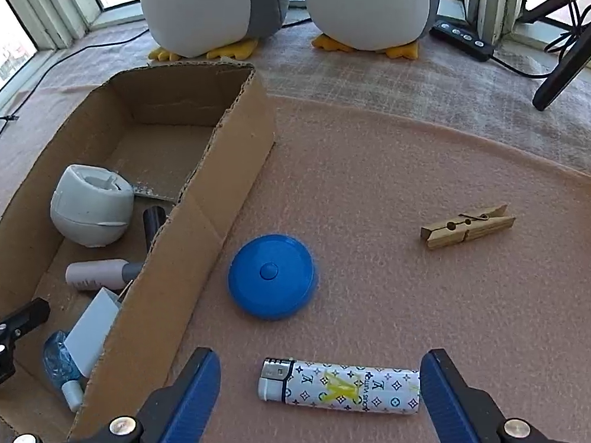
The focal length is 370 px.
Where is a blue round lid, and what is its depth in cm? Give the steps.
Position in the image: (273, 276)
Endpoints: (229, 291), (312, 263)
Apparent size = √((312 - 229)² + (291 - 263)²) = 88 px
Actual size ≈ 4.9 cm
Depth = focal length · actual size / apparent size = 370 · 4.9 / 88 = 20.6 cm
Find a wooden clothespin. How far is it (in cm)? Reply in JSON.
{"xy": [480, 223], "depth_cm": 19.9}
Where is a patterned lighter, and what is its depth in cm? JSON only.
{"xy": [299, 383], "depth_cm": 17.5}
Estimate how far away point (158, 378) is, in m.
0.18
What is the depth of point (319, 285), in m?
0.21
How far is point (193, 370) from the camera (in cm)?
9.9
